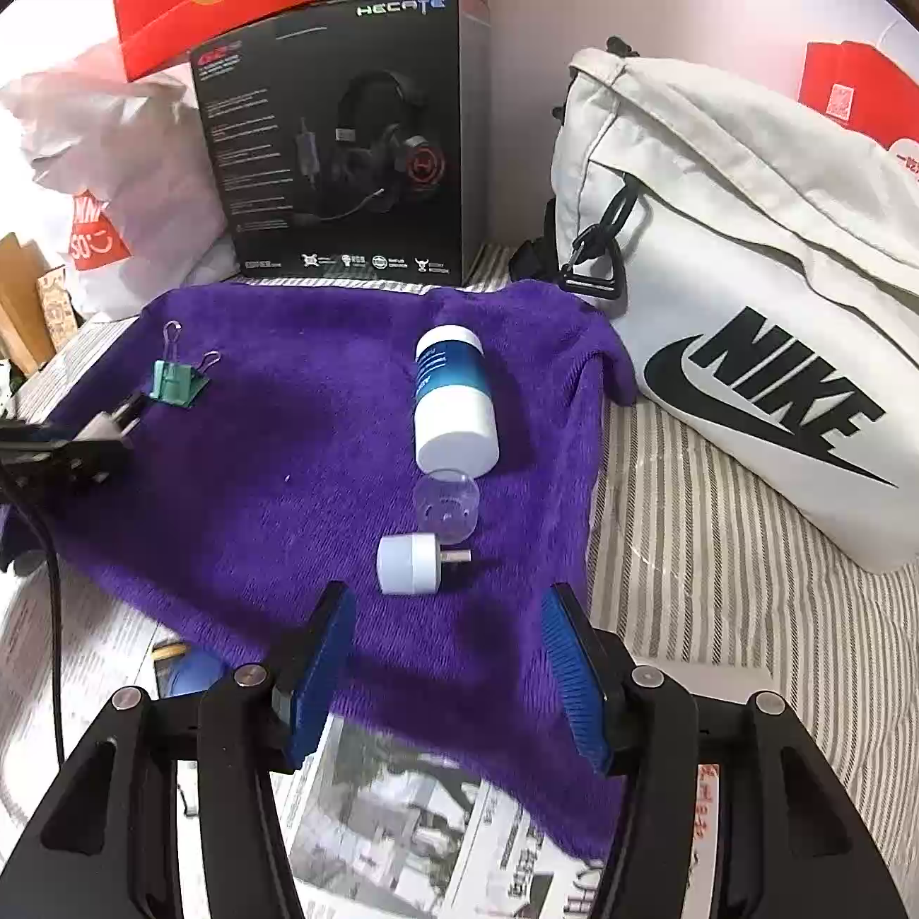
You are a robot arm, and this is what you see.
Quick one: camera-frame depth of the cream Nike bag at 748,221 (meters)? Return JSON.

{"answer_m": 0.137}

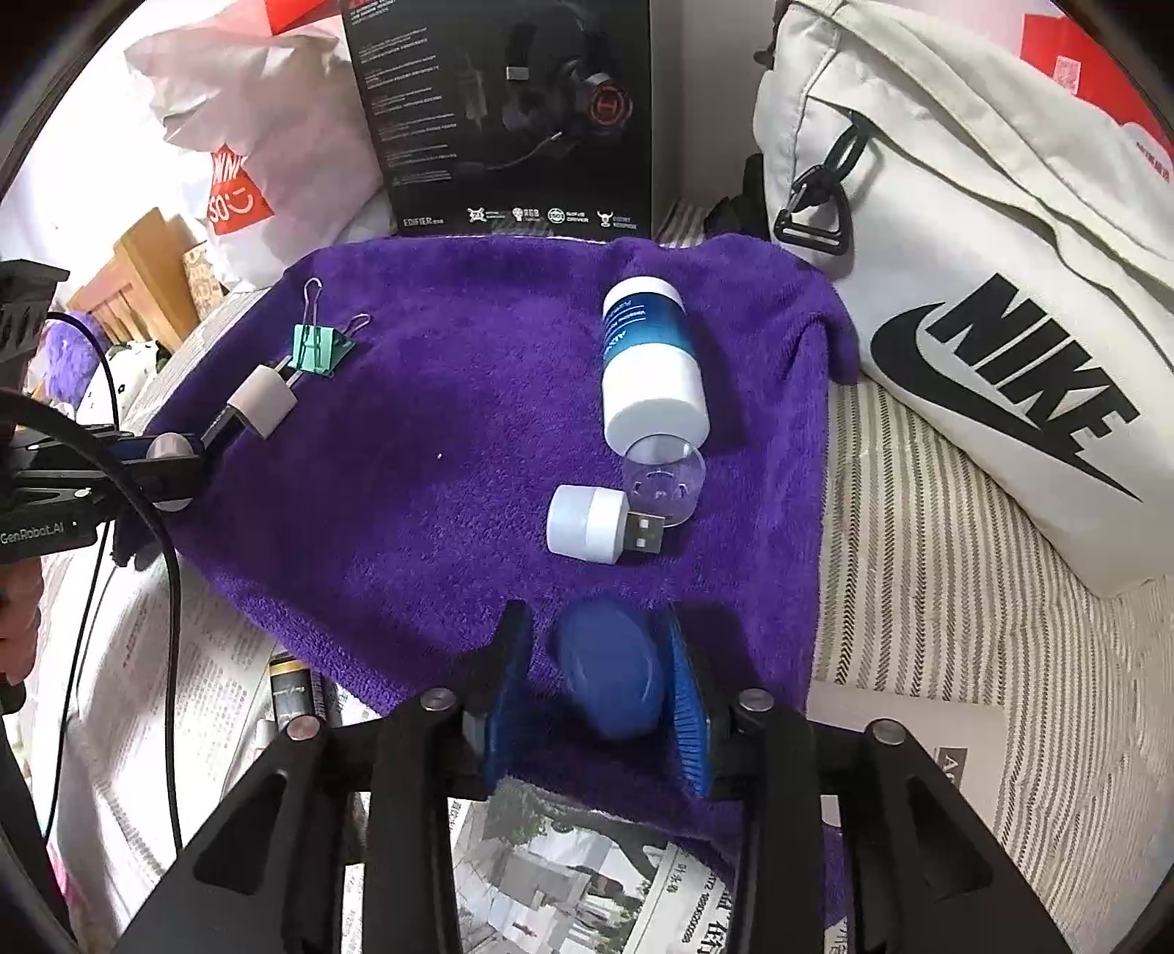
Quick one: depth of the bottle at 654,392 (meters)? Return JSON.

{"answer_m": 0.139}

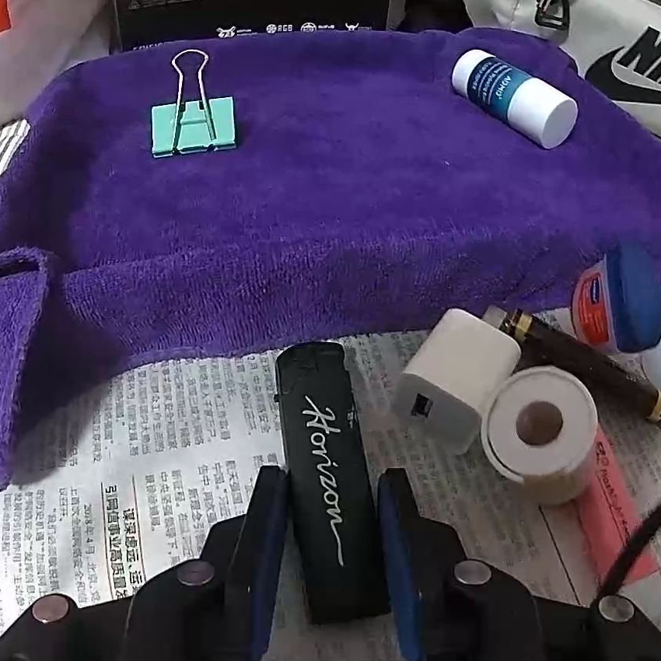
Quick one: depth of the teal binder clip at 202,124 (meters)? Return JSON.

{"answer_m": 0.208}

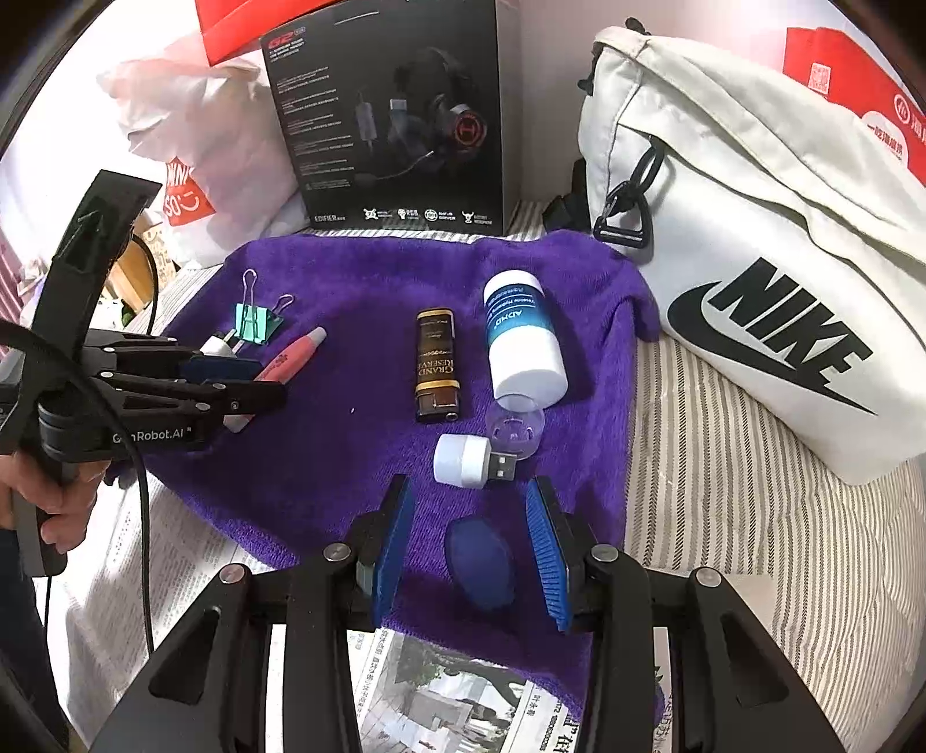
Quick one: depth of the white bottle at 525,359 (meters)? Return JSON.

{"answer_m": 0.158}

